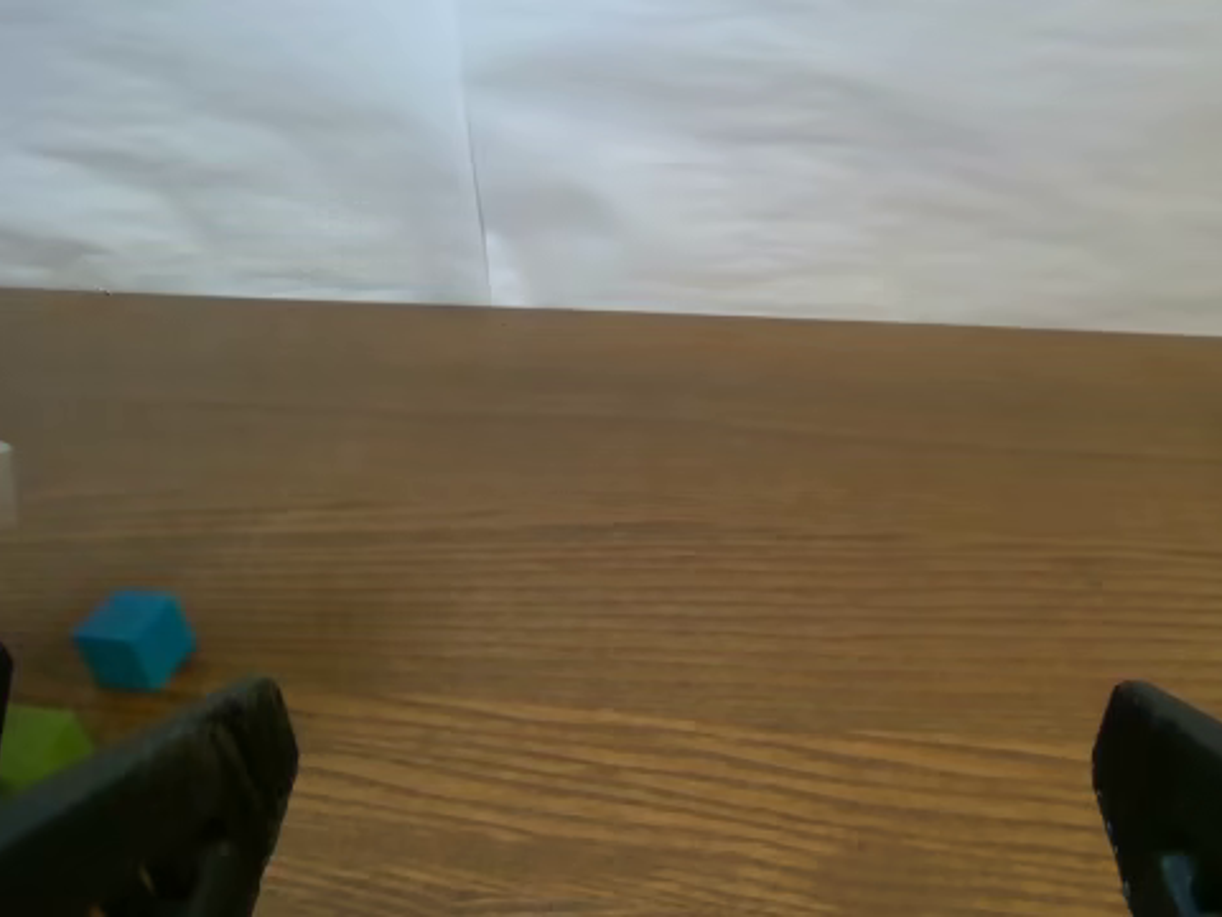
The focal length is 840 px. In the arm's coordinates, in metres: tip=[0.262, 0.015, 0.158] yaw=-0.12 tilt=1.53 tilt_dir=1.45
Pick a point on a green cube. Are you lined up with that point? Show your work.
Green cube: pixel (42, 747)
Spot straight below the gripper: below the image
Gap right in the image ≈ -0.215 m
Gap up in the image ≈ 0.113 m
Image right, in the arm's axes = (cos(yaw), sin(yaw)) = (cos(-0.12), sin(-0.12)) = (0.993, -0.120)
Image up, in the arm's axes = (-sin(yaw), cos(yaw)) = (0.120, 0.993)
Move = gap right × image right + gap up × image up = -0.215 × (0.993, -0.120) + 0.113 × (0.120, 0.993) = (-0.200, 0.138) m
Goal = tip + move = (0.262, 0.015) + (-0.200, 0.138) = (0.062, 0.153) m
Distance to move = √((-0.200)² + 0.138²) = 0.243 m
Lined up (within 0.02 m)? 0.243 ≥ 0.02, so no
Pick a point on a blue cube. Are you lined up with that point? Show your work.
Blue cube: pixel (138, 640)
Spot straight below the gripper: below the image
Gap right in the image ≈ -0.214 m
Gap up in the image ≈ 0.166 m
Image right, in the arm's axes = (cos(yaw), sin(yaw)) = (cos(-0.12), sin(-0.12)) = (0.993, -0.120)
Image up, in the arm's axes = (-sin(yaw), cos(yaw)) = (0.120, 0.993)
Move = gap right × image right + gap up × image up = -0.214 × (0.993, -0.120) + 0.166 × (0.120, 0.993) = (-0.193, 0.191) m
Goal = tip + move = (0.262, 0.015) + (-0.193, 0.191) = (0.069, 0.206) m
Distance to move = √((-0.193)² + 0.191²) = 0.272 m
Lined up (within 0.02 m)? 0.272 ≥ 0.02, so no
